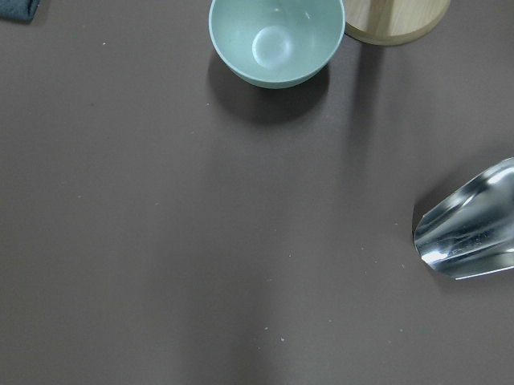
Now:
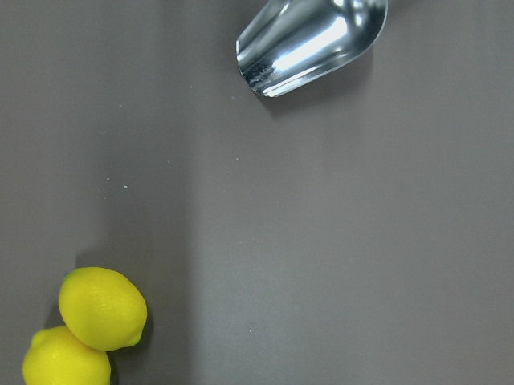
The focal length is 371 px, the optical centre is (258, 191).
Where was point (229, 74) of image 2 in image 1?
[402, 242]
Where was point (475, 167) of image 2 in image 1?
out of view
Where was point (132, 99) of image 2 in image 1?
[303, 251]
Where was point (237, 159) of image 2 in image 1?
[399, 329]
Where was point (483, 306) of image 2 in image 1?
out of view
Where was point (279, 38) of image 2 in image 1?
[463, 224]
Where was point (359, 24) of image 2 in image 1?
out of view
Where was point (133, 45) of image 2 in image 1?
[313, 200]
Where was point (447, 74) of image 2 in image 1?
out of view
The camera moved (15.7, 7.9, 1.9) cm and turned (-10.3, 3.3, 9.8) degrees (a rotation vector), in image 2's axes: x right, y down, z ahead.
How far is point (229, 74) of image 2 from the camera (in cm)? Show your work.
In image 1: (402, 242)
Lens distortion: small
Without the rotation = (402, 242) rotated by (10.3, -3.3, -9.8) degrees = (378, 152)
Shift in x = 378 − 229 = 149 px
Pixels from centre = 378 − 258 = 120 px
Depth = (focal length × move right − pixels from centre × move ahead) ÷ shift = (371 × 15.7 − 120 × 1.9) ÷ 149 = (5824.7 − 228) ÷ 149 = 5596.7 ÷ 149 = 37.6 cm
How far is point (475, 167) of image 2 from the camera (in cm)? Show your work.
In image 1: out of view, so can't triangulate
Estimated depth ≈ 38.1 cm
